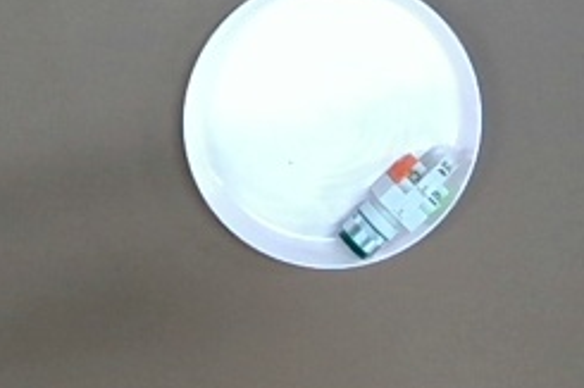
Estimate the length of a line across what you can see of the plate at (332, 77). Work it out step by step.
Real size ≈ 18.4 cm
Opposite edges: (184, 121), (480, 121)
Size in the image = 480 - 184 = 296 px
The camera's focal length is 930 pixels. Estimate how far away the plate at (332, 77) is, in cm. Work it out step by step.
Depth = focal length · real size / size in the image = 930 · 18.4 / 296 = 57.8 cm
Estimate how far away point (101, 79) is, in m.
0.587
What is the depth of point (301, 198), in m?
0.592
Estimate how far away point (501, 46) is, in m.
0.581
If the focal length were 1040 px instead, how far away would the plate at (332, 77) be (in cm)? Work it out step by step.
Depth = focal length · real size / size in the image = 1040 · 18.4 / 296 = 64.6 cm
